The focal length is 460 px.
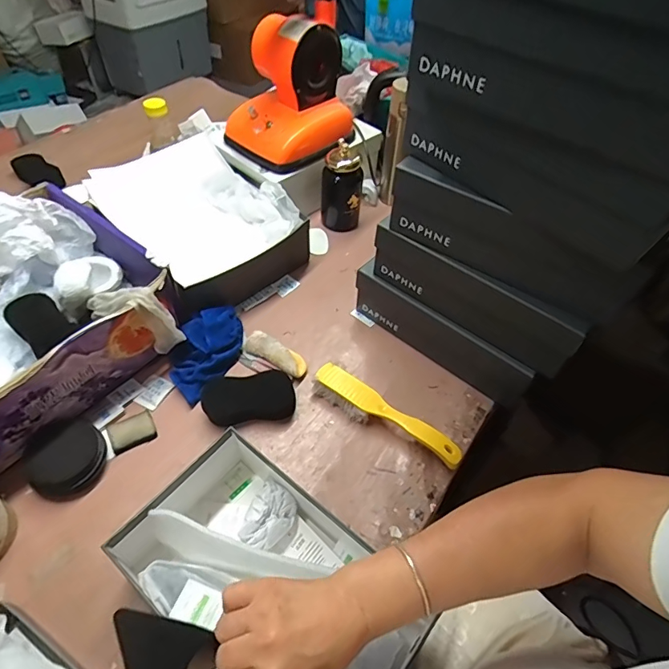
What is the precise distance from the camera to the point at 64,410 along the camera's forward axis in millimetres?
605

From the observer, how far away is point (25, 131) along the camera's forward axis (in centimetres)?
203.0

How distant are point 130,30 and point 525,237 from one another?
244.6 cm

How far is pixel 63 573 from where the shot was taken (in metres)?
0.524

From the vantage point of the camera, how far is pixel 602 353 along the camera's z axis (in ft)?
3.385

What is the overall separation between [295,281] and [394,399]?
0.936ft

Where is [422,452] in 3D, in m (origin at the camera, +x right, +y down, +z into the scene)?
(0.119, 0.160, 0.619)

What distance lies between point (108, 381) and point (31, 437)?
11.2 cm

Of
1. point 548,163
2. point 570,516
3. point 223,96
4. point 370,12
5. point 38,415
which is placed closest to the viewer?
point 570,516

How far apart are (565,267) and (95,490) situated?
62.5 cm

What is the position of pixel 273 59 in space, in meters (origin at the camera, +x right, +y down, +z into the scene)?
(-0.105, -0.472, 0.787)

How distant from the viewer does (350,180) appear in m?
0.839

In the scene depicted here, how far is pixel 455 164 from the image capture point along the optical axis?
515 mm

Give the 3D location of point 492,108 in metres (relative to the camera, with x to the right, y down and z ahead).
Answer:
(0.146, -0.209, 0.424)

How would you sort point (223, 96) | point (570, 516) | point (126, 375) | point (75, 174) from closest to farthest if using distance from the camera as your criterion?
point (570, 516), point (126, 375), point (75, 174), point (223, 96)

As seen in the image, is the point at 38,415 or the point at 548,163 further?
the point at 38,415

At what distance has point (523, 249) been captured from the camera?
0.521 meters

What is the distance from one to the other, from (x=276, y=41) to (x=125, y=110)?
0.560m

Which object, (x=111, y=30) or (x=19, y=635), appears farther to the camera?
(x=111, y=30)

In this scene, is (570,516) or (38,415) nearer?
(570,516)

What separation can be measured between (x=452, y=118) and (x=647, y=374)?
85.1 cm

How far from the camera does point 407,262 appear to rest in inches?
25.06

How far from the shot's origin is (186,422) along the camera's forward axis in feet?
2.098
